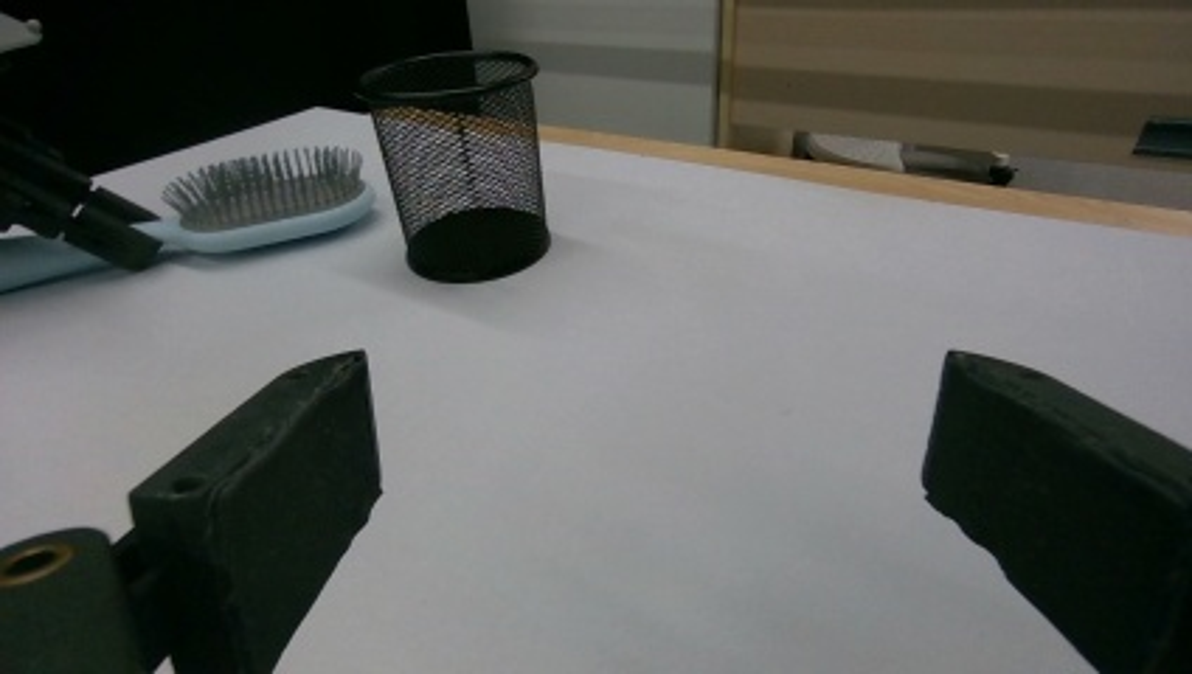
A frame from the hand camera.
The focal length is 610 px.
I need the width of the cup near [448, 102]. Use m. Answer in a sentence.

Edge to edge, the cup near [448, 102] spans 0.073 metres.

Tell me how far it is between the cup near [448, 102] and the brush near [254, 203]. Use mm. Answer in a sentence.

As the crow flies, the cup near [448, 102] to the brush near [254, 203] is 179 millimetres.

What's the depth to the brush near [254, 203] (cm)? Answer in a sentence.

In camera coordinates, the brush near [254, 203] has a depth of 37.4 centimetres.

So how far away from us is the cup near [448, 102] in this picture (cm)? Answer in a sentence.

In this image, the depth of the cup near [448, 102] is roughly 27.0 centimetres.

